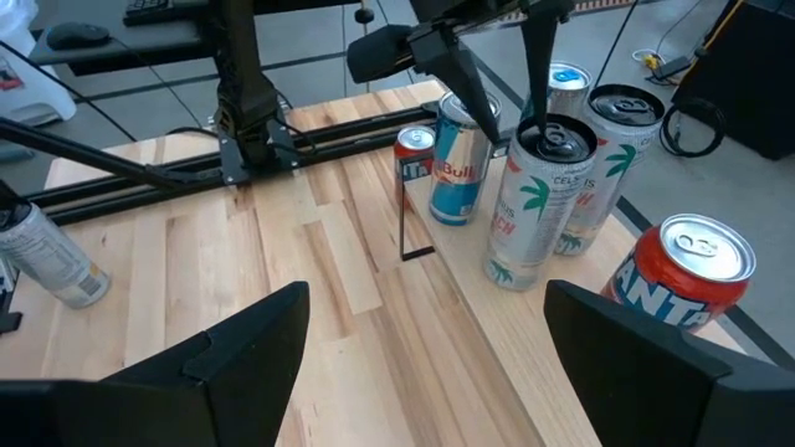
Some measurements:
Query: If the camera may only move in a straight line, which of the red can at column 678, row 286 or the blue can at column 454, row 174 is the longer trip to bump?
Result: the blue can
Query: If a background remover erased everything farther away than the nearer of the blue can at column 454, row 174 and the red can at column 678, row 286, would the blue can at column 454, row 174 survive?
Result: no
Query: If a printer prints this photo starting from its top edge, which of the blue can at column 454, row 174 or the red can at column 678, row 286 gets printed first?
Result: the blue can
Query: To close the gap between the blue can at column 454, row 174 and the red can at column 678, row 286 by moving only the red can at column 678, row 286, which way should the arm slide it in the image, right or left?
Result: left
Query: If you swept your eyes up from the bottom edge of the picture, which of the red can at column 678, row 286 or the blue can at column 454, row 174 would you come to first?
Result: the red can
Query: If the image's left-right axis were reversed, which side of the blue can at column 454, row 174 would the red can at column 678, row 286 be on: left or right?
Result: left
